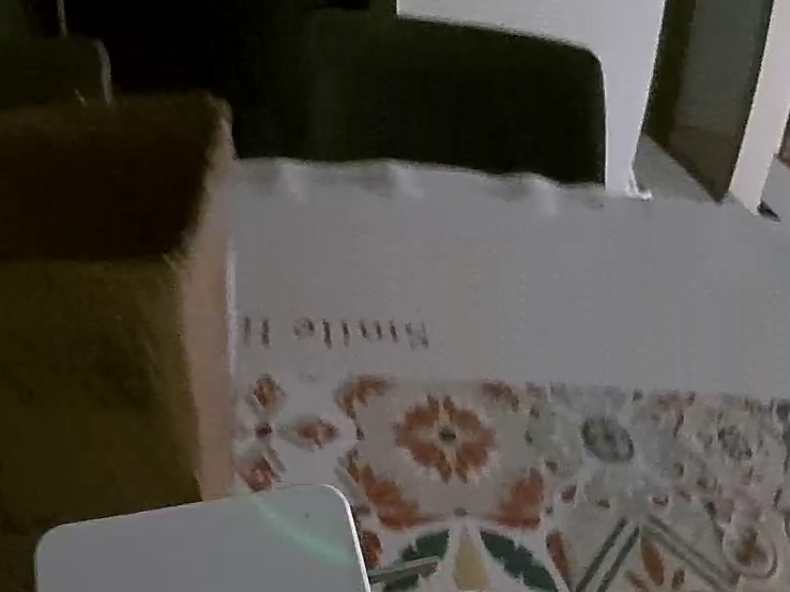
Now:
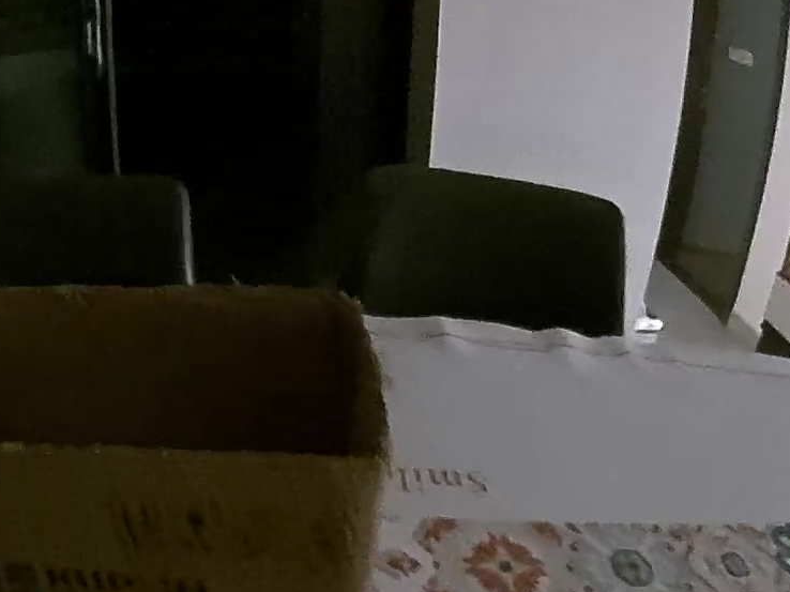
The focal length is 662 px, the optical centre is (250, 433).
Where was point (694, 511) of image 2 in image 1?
[683, 378]
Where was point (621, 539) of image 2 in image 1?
[594, 405]
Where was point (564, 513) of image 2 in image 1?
[524, 372]
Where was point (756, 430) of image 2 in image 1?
[755, 293]
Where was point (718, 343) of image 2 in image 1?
[712, 223]
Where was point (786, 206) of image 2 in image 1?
[783, 90]
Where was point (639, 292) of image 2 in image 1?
[625, 159]
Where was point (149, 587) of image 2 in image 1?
out of view
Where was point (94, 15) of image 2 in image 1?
out of view
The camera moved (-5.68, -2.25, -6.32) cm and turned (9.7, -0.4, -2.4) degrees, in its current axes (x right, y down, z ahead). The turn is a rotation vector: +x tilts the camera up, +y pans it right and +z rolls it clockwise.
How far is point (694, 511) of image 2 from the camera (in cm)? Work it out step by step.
Same point in image 1: (683, 378)
Lens distortion: too large to triangulate
Estimated depth ~ 40.3 cm
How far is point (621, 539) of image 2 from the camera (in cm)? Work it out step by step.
Same point in image 1: (594, 405)
Lens distortion: too large to triangulate
Estimated depth ~ 38.6 cm
